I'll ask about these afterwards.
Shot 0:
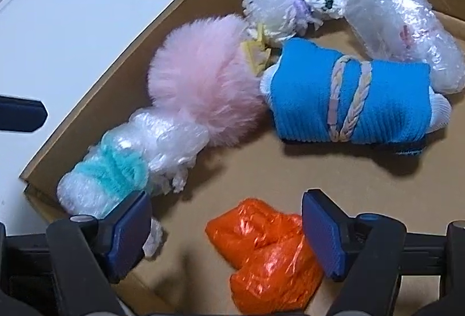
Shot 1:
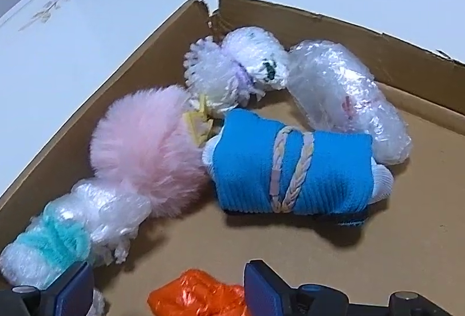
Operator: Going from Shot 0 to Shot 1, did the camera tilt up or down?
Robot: up
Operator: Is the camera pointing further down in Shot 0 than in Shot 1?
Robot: yes
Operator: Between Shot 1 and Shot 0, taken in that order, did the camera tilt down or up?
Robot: down
